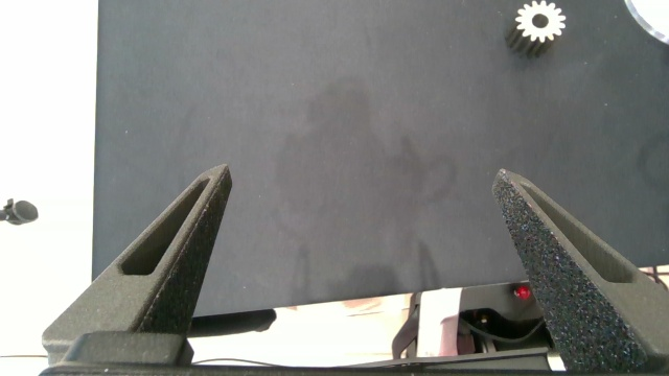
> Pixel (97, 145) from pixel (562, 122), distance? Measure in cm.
Approx. 45.7 centimetres
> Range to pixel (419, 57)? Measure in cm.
Approx. 33.6 centimetres
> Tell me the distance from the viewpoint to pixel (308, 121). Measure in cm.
Approx. 33.3 centimetres
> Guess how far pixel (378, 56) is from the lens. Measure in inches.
Approx. 13.4 inches
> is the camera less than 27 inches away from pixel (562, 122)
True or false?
True
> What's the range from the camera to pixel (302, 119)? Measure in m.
Approx. 0.334 metres
